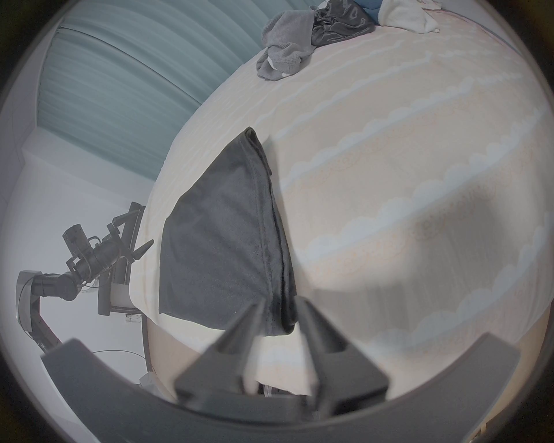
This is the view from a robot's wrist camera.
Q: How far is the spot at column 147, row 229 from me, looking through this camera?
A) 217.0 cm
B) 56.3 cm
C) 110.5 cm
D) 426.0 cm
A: B
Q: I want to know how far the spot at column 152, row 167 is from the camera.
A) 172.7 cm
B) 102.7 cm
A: A
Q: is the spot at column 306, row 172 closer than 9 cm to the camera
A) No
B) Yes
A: A
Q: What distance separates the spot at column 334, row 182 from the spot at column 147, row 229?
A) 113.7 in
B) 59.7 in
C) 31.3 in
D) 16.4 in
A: C
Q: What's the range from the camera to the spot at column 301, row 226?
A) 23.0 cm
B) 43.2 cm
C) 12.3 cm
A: C
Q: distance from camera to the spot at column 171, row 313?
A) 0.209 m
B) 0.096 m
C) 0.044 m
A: A
